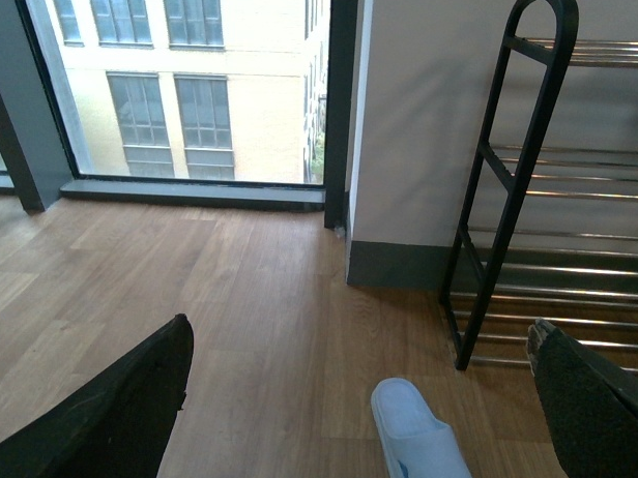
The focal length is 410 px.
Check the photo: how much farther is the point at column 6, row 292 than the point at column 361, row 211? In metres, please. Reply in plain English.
The gap is 0.123m.
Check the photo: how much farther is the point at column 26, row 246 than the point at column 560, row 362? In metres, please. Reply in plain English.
The gap is 0.968m.
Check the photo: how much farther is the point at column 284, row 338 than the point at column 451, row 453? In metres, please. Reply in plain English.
The gap is 0.267m.
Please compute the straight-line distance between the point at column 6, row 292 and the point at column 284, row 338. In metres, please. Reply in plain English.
They're about 0.640m apart.
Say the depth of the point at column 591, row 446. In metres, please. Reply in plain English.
Somewhere near 0.077m.
